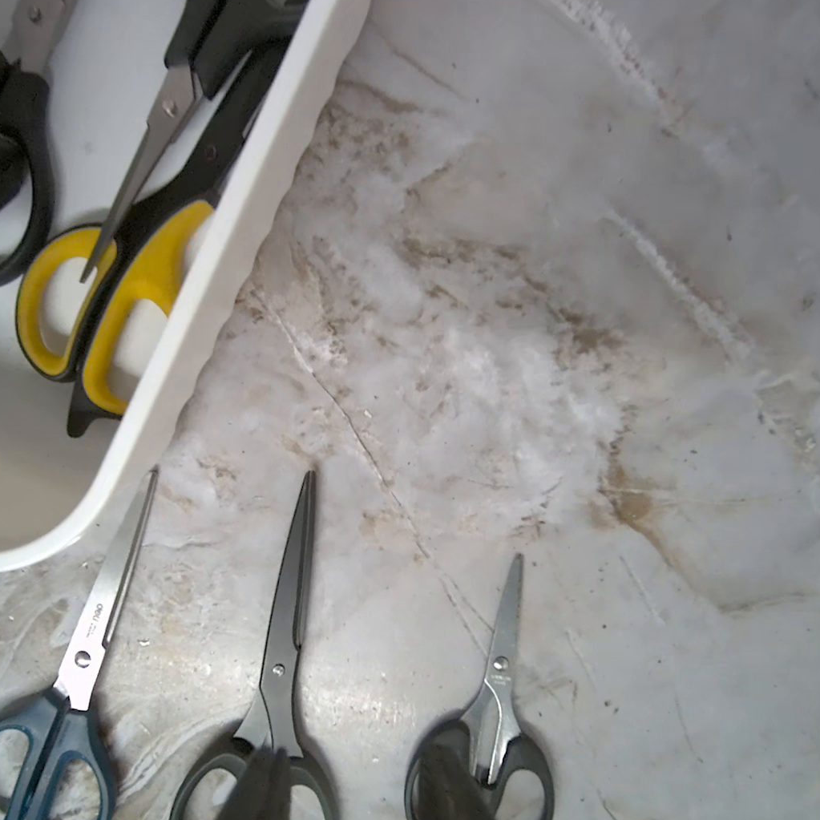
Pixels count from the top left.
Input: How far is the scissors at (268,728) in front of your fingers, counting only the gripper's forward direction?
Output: 9.2 centimeters
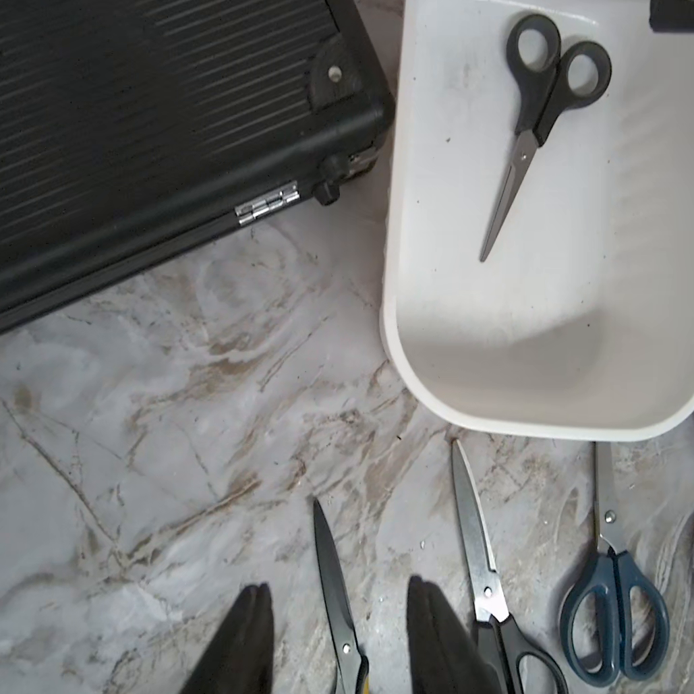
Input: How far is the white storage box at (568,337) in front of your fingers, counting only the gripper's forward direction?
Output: 17.9 centimeters
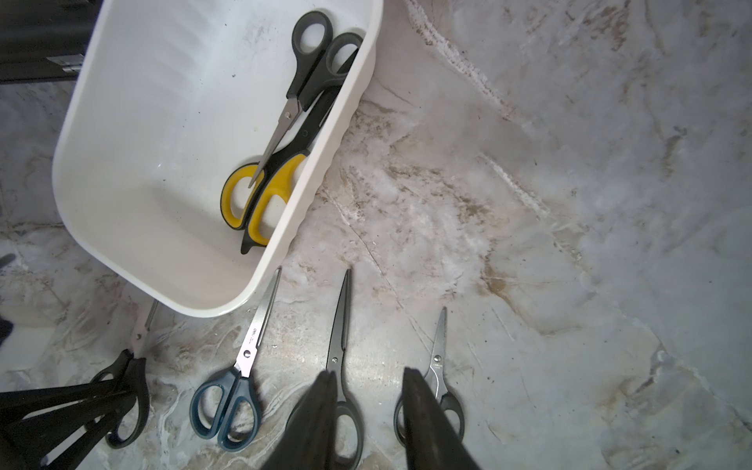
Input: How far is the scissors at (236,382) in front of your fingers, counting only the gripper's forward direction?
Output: 9.8 centimeters
